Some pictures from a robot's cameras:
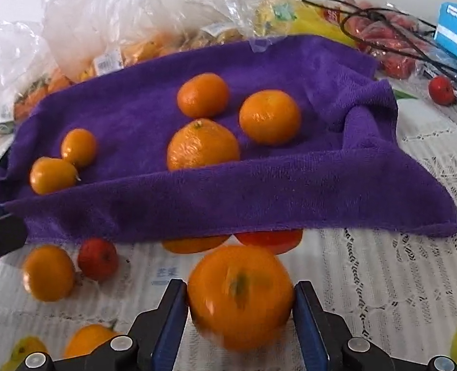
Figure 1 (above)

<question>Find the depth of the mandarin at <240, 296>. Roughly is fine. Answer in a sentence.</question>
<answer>The mandarin at <240, 296> has a depth from the camera of 10 cm.</answer>
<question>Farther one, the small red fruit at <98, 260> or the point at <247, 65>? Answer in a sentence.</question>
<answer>Between the small red fruit at <98, 260> and the point at <247, 65>, the more distant from the lens is the point at <247, 65>.</answer>
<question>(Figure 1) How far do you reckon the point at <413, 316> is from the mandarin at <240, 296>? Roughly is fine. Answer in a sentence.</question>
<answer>The vector from the point at <413, 316> to the mandarin at <240, 296> has a length of 8 cm.</answer>
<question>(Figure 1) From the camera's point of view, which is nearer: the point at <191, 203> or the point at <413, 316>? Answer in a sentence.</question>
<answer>Between the point at <413, 316> and the point at <191, 203>, the nearer to the camera turns out to be the point at <413, 316>.</answer>
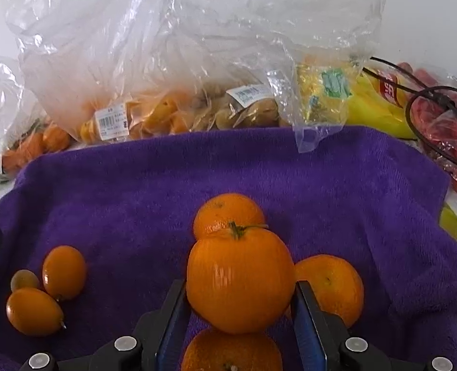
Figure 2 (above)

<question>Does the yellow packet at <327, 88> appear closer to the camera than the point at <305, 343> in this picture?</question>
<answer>No.</answer>
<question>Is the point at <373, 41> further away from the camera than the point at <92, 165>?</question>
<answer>No.</answer>
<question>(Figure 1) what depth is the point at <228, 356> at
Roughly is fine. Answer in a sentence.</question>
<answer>In camera coordinates, the point at <228, 356> has a depth of 11 cm.</answer>
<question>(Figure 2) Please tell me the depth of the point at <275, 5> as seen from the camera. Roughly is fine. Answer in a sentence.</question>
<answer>Relative to the camera, the point at <275, 5> sits at a depth of 20 cm.</answer>
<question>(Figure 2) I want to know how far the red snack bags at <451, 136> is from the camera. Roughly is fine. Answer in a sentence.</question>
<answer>The red snack bags at <451, 136> lies at roughly 20 cm from the camera.</answer>
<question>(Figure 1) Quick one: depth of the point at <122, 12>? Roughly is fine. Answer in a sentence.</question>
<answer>The point at <122, 12> has a depth from the camera of 31 cm.</answer>
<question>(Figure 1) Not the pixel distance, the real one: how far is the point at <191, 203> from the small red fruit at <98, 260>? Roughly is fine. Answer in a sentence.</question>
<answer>A straight line from the point at <191, 203> to the small red fruit at <98, 260> would be 6 cm long.</answer>
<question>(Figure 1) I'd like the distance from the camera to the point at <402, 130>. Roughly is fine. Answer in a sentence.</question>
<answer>Seen from the camera, the point at <402, 130> lies at a depth of 20 cm.</answer>
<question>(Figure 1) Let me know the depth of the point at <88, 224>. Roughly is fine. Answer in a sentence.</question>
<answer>The point at <88, 224> sits 17 cm from the camera.</answer>
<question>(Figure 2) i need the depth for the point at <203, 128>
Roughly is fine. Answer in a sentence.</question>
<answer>The point at <203, 128> lies at roughly 29 cm from the camera.</answer>
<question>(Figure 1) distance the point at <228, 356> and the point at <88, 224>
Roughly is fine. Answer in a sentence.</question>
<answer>Measured point to point, the point at <228, 356> and the point at <88, 224> are 11 cm apart.</answer>
